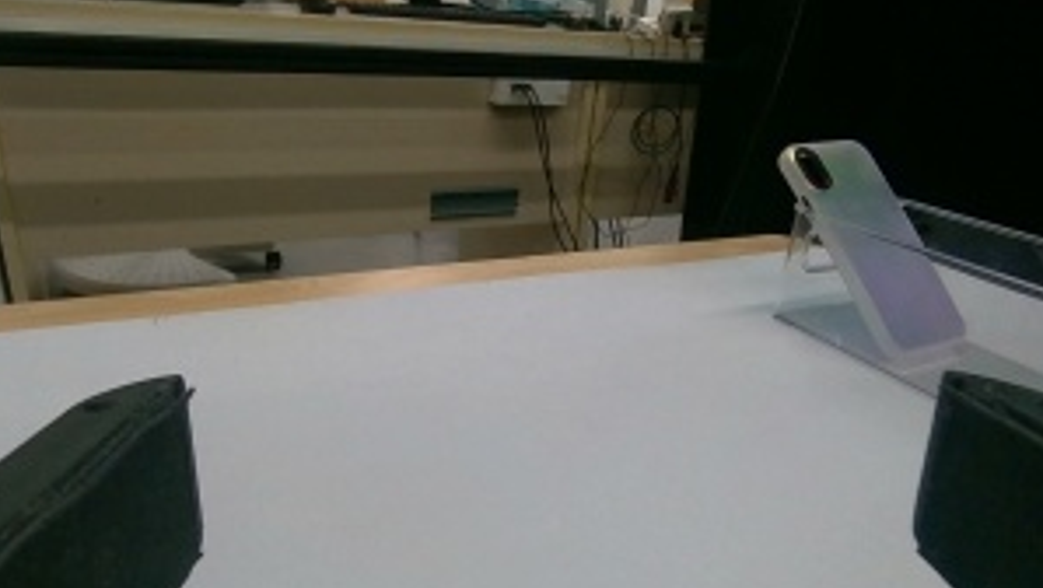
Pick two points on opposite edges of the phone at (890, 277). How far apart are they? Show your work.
Physical size ≈ 14.8 cm
Endpoints: (815, 144), (935, 357)
Size in the image = √((935 − 815)² + (357 − 144)²) = 244 px
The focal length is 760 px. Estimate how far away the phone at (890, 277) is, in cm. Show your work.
Distance from the camera = focal length × physical size / size in the image = 760 × 14.8 / 244 = 46.1 cm
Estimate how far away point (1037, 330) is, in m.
0.404
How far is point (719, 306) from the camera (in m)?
0.500
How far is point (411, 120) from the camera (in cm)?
148.7
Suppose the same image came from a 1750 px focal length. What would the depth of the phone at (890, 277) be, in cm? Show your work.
Distance from the camera = focal length × physical size / size in the image = 1750 × 14.8 / 244 = 106.1 cm
